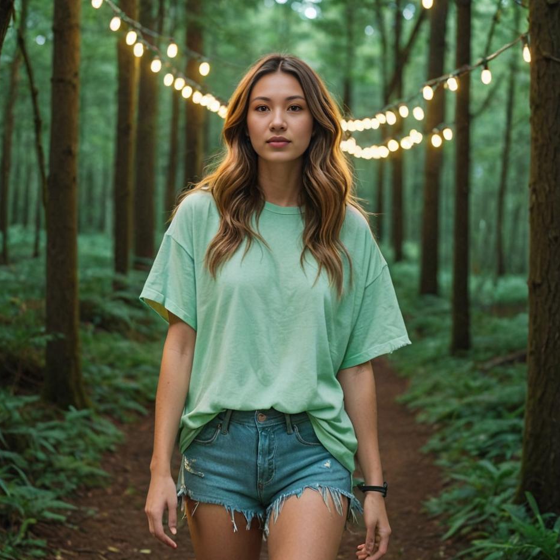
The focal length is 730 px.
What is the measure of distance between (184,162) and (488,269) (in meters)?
16.8

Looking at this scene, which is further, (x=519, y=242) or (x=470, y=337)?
(x=519, y=242)

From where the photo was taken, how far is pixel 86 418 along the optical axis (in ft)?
24.9

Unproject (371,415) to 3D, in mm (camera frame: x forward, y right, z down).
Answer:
(2573, 322, 475)

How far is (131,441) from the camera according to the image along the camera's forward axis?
7666 mm

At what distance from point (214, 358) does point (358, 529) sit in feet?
13.1

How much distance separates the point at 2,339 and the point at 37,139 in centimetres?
214

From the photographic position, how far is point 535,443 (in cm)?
471

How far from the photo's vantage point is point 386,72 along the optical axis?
964 inches

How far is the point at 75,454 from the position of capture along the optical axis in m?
6.67

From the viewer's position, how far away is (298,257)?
8.17 ft

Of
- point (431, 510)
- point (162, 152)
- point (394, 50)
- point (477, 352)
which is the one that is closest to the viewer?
point (431, 510)

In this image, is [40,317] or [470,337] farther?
[470,337]

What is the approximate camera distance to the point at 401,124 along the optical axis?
1933cm

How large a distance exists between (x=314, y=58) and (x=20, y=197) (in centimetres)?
2510

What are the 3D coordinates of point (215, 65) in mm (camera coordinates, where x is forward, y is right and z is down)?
(24567, -2164, -7189)

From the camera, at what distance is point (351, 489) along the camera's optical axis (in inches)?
98.0

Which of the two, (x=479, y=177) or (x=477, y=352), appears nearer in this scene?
(x=477, y=352)

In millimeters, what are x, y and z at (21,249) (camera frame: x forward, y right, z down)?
(21351, -7555, -892)

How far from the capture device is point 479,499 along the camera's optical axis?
5556 mm

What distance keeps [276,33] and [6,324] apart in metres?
25.6

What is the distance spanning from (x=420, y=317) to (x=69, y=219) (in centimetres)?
990

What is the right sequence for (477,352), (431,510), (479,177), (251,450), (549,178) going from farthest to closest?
(479,177)
(477,352)
(431,510)
(549,178)
(251,450)
